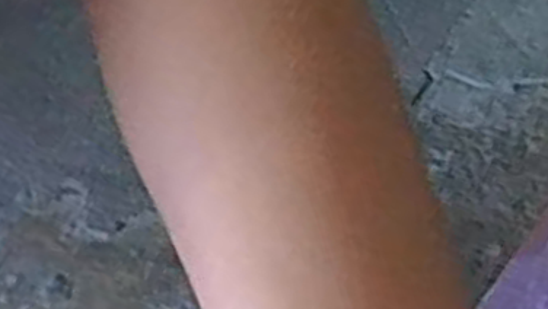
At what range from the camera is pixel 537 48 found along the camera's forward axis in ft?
4.731

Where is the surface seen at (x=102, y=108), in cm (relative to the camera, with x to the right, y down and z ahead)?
(-23.5, -6.4, 143.5)

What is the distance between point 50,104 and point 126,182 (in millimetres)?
182

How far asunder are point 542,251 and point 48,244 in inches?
40.42

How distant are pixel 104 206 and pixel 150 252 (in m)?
0.096

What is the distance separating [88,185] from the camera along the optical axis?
1352mm

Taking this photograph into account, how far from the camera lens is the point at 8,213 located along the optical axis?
1341 mm

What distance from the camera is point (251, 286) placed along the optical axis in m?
0.220

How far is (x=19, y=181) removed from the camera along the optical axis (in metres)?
1.370

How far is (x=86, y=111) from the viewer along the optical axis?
1.421 m

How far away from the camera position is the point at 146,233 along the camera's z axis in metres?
1.297

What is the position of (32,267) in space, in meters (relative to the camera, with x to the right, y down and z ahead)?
(-0.297, 0.142, 1.290)

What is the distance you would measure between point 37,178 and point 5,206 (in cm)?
5.4

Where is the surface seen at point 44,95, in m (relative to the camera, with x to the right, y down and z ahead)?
(-0.315, -0.082, 1.443)

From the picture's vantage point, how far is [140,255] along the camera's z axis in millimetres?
1284

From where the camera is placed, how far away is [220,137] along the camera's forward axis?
24.2cm
